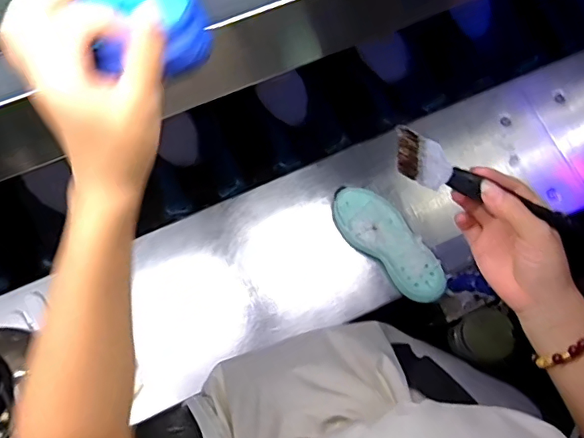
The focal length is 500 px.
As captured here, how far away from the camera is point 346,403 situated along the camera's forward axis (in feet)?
1.560

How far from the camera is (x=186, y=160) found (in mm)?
788

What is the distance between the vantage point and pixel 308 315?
710 millimetres

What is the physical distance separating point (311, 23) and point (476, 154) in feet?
1.072

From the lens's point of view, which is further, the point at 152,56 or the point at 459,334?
the point at 459,334

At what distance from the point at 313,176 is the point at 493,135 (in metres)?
0.295

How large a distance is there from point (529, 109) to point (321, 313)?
1.551 feet

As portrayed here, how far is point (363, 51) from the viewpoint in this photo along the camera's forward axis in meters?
0.818

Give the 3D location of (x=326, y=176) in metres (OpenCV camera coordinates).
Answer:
(0.052, -0.066, 0.748)

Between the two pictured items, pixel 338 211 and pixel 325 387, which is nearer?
pixel 325 387

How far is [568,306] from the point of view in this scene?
371mm

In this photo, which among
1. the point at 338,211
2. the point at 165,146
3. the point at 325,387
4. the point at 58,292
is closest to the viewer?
the point at 58,292

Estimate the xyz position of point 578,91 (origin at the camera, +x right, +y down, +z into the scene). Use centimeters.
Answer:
(47.9, -21.3, 80.1)

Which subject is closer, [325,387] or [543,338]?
[543,338]

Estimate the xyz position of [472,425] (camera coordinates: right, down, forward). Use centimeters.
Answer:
(11.1, 12.7, 31.0)

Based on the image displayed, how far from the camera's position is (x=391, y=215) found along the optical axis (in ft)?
2.321

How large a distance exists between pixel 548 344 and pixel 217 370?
392 millimetres

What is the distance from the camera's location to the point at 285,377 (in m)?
0.520

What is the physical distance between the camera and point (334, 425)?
1.517 feet

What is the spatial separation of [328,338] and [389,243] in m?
0.201

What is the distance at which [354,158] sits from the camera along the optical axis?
0.747 metres

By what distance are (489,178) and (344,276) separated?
0.381 meters

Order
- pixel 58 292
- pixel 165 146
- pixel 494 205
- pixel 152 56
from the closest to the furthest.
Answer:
1. pixel 152 56
2. pixel 58 292
3. pixel 494 205
4. pixel 165 146
